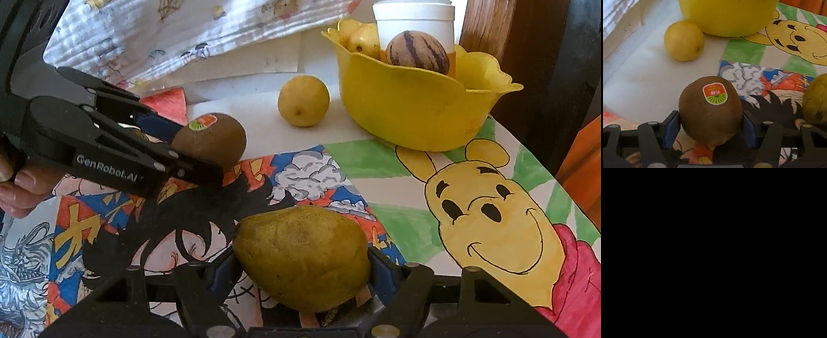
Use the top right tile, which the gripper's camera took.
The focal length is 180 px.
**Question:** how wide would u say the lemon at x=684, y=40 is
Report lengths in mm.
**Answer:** Measured across, the lemon at x=684, y=40 comes to 56 mm.

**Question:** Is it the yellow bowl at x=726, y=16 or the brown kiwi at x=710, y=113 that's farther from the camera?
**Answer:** Of the pair the yellow bowl at x=726, y=16 and the brown kiwi at x=710, y=113, the one farther out is the yellow bowl.

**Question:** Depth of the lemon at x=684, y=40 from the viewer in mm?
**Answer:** The distance between the lens and the lemon at x=684, y=40 is 231 mm.

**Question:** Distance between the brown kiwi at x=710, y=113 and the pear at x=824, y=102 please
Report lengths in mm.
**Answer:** The straight-line distance between the brown kiwi at x=710, y=113 and the pear at x=824, y=102 is 116 mm.

